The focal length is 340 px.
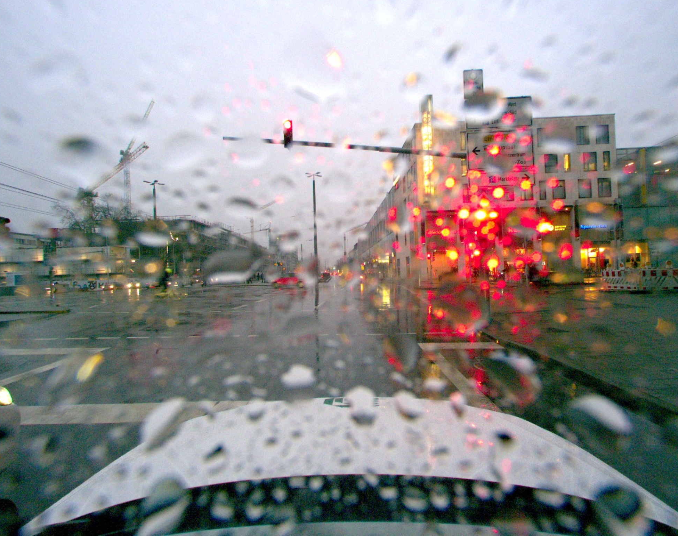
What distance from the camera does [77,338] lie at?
26.3 ft

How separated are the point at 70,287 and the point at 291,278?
2236 inches

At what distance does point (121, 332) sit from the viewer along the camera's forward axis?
28.2 ft

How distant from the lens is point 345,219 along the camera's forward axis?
5641 centimetres

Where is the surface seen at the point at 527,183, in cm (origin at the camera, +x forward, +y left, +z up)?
(1028, -586, 258)

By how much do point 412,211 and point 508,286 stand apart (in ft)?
87.4

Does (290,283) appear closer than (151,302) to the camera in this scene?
No

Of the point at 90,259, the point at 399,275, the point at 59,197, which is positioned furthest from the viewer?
the point at 90,259

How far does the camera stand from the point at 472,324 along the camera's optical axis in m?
8.92

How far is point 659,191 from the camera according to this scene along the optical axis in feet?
152

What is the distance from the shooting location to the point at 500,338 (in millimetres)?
7125

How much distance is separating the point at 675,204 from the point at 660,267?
46270 mm

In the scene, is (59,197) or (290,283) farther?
(290,283)

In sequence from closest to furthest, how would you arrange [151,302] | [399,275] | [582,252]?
[151,302], [582,252], [399,275]

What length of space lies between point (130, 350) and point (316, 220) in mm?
39981

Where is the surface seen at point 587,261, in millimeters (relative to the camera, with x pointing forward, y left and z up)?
(49181, -36987, 995)

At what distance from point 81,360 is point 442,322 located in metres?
8.23

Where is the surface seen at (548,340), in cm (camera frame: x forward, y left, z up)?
(643, -406, -138)

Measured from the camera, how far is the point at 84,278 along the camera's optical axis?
67569 millimetres

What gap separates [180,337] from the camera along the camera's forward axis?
25.5ft

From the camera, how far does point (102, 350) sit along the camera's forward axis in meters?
6.80

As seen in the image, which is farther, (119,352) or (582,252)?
(582,252)

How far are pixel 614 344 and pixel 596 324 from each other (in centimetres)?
239
